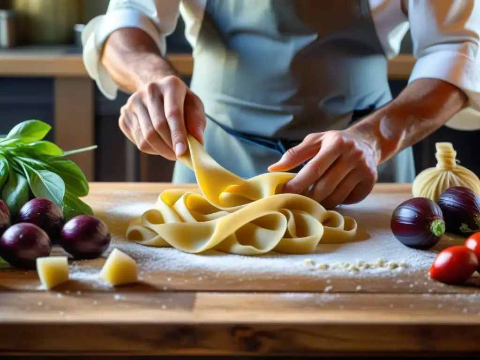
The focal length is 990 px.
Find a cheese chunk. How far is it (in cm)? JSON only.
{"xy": [119, 268], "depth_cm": 128.7}
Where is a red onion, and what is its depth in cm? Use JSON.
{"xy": [418, 223], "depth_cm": 141.9}
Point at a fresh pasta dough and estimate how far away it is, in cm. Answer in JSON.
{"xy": [237, 214], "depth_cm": 143.9}
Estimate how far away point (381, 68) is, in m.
1.955
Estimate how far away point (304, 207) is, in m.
1.533
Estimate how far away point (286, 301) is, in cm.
124.7
